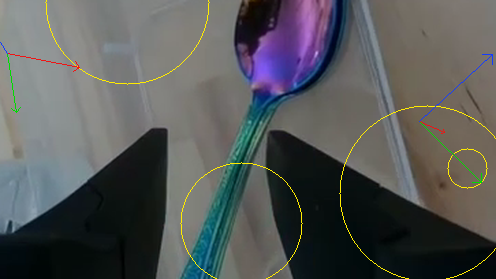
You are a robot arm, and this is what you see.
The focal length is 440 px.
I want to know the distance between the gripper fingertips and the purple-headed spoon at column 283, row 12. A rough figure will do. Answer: Around 0.09 m, I'd say.
